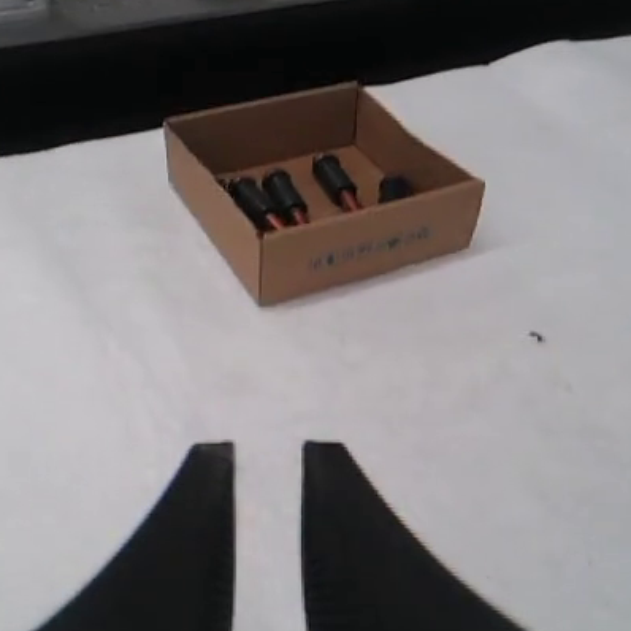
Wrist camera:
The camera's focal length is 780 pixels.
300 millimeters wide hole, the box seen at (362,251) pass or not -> Yes
